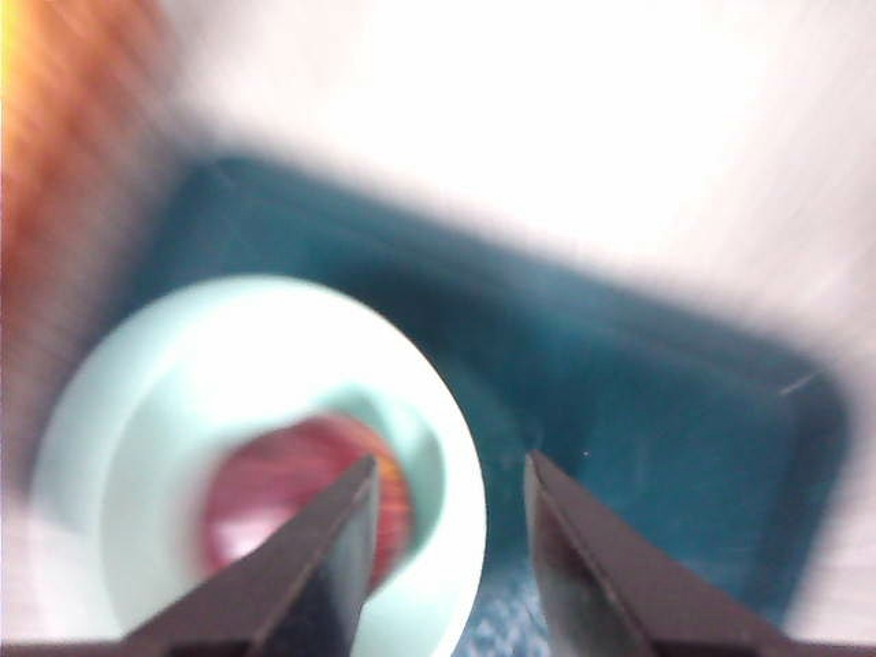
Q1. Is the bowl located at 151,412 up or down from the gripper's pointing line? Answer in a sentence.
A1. Move the gripper down.

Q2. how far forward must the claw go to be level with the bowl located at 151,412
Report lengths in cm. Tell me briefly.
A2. Still 6.9 cm.

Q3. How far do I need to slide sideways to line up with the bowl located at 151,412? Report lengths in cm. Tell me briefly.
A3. 9.5 cm left or so.

